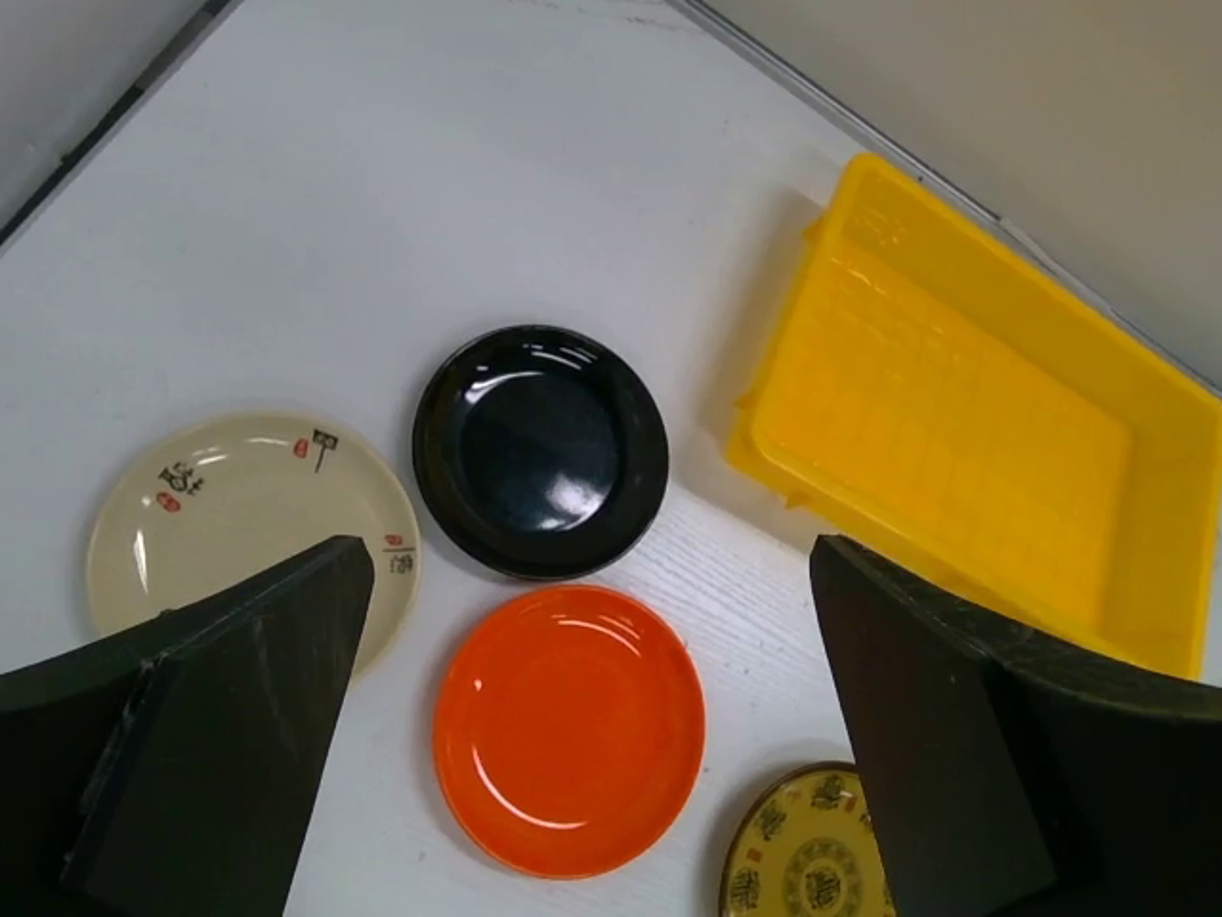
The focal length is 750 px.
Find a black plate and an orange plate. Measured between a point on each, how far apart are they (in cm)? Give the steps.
Black plate: pixel (541, 459), depth ≈ 43.5 cm
Orange plate: pixel (569, 707), depth ≈ 41.2 cm
Offset in the image plane ≈ 13.8 cm
Depth offset = 43.5 - 41.2 = 2.3 cm
Distance = sqrt(offset in the image plane^2 + depth offset^2) = sqrt(13.8^2 + 2.3^2) = 14.0 cm
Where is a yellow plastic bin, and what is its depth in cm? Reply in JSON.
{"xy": [944, 402], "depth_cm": 55.6}
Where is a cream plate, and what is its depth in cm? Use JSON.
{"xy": [239, 491], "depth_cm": 38.0}
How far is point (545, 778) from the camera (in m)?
0.399
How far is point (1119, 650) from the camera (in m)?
0.508
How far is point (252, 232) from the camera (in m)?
0.414
